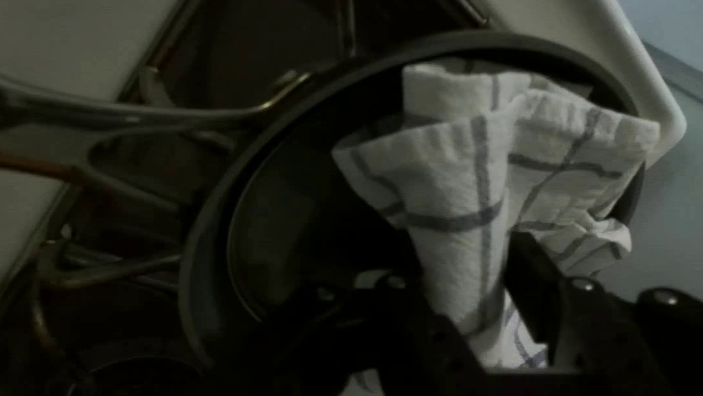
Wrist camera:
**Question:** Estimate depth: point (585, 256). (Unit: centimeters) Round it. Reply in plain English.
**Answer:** Point (585, 256) is at a depth of 22 cm.

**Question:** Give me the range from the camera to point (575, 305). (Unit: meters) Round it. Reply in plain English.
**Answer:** Looking through the camera, point (575, 305) is about 0.11 m away.

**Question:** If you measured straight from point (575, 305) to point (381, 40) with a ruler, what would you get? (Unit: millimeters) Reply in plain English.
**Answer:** Point (575, 305) and point (381, 40) sit about 153 mm from each other.

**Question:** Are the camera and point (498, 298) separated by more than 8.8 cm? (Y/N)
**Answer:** Y

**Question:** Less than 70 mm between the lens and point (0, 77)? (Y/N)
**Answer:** N

